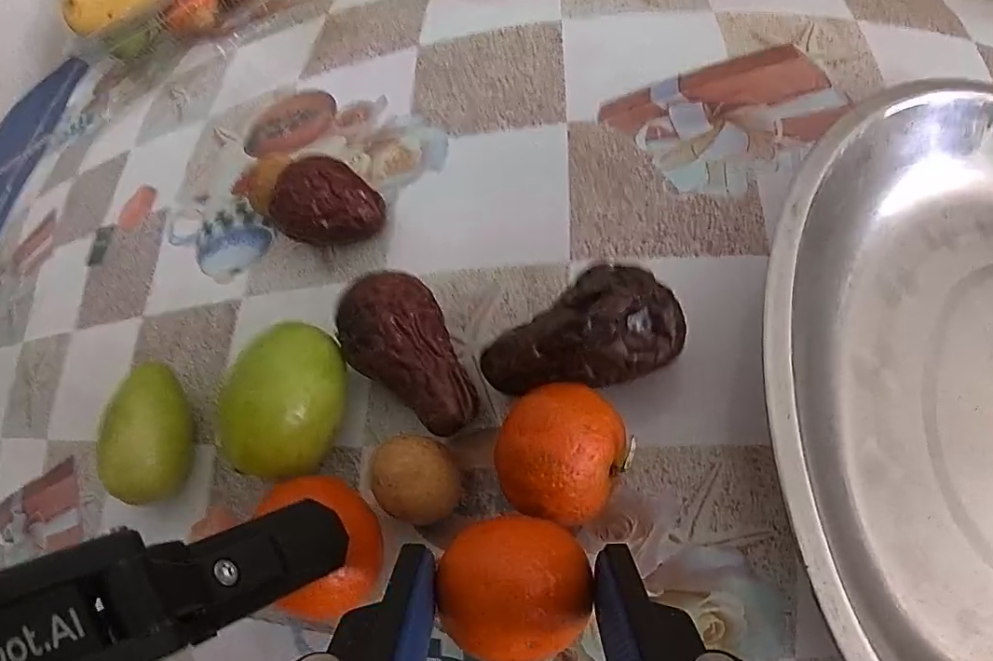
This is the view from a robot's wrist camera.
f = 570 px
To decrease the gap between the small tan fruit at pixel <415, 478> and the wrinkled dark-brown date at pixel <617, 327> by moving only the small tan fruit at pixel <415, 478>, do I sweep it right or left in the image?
Right
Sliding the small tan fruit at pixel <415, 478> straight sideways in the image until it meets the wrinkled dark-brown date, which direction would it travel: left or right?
Right
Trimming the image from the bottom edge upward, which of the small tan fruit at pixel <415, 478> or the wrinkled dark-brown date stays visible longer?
The wrinkled dark-brown date
